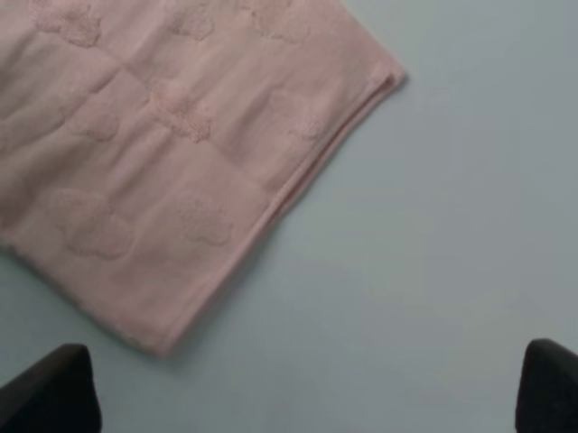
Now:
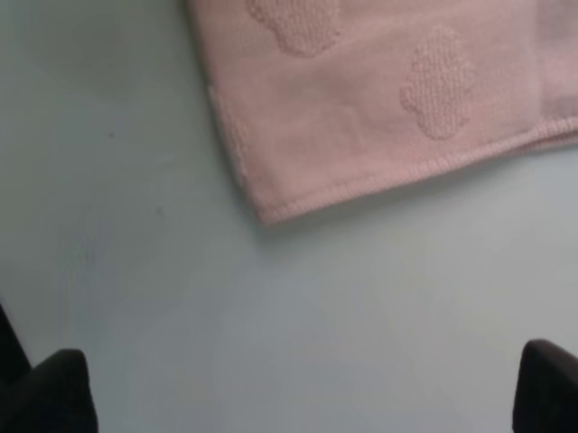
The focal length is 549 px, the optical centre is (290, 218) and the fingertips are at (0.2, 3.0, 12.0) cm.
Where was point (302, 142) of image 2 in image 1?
[153, 297]
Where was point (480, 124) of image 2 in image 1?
[240, 221]
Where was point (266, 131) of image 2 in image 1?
[127, 306]
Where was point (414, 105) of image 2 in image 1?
[197, 236]
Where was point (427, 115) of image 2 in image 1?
[209, 236]
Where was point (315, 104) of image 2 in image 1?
[146, 273]
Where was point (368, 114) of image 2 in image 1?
[179, 257]
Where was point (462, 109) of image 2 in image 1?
[225, 220]
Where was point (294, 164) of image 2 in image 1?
[156, 311]
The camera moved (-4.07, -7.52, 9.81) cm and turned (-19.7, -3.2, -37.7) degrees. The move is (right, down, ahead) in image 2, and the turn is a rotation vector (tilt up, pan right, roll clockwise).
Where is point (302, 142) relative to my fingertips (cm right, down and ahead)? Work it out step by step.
In image 1: (153, 297)
Lens distortion: small
Without the rotation = (153, 297) rotated by (19.7, 3.2, 37.7) degrees = (220, 26)
Disparity in y = 26 − 142 = -116 px
Pixels from centre = 26 − 218 = -192 px
Depth = (focal length × move down − pixels from centre × move ahead) ÷ disparity = (549 × (-7.52) − (-192) × 9.81) ÷ (-116) = (-4128.48 − (-1883.52)) ÷ (-116) = -2244.96 ÷ (-116) = 19.4 cm
Right of the camera = (x − centre x) × depth ÷ focal length = (302 − 290) × 19.4 ÷ 549 = 0.4 cm
Down from the camera = (y − centre y) × depth ÷ focal length = (142 − 218) × 19.4 ÷ 549 = -2.7 cm
From the fingertips = (right, down, depth) − fingertips = (0.4, -2.7, 19.4) − (0.2, 3.0, 12.0) = (0.2, -5.7, 7.4) cm
Between the fingers? no
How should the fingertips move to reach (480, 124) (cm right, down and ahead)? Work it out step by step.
In image 1: (240, 221)
Lens distortion: small
Without the rotation = (240, 221) rotated by (19.7, 3.2, 37.7) degrees = (339, 15)
Disparity in x = 339 − 480 = -141 px
Pixels from centre = 339 − 290 = 49 px
Depth = (focal length × move right − pixels from centre × move ahead) ÷ disparity = (549 × (-4.07) − 49 × 9.81) ÷ (-141) = (-2234.43 − 480.69) ÷ (-141) = -2715.12 ÷ (-141) = 19.3 cm
Right of the camera ≈ 6.5 cm
Down from the camera ≈ -3.2 cm
From the fingertips = (right, down, depth) − fingertips = (6.5, -3.2, 19.3) − (0.2, 3.0, 12.0) = (6.3, -6.2, 7.3) cm
Between the fingers? no
